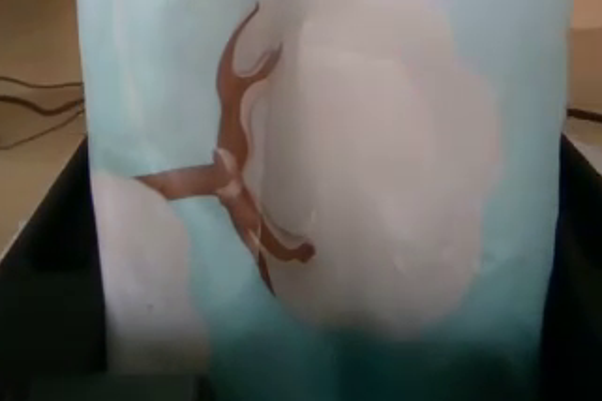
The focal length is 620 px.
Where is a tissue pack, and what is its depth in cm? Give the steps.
Position in the image: (321, 90)
Endpoints: (87, 94), (563, 94)
Apparent size = 563 − 87 = 476 px
Real size ≈ 5.9 cm
Depth = focal length × real size ÷ apparent size = 620 × 5.9 ÷ 476 = 7.7 cm
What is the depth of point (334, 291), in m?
0.076
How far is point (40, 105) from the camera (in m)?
0.662
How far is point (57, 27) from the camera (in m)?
0.637
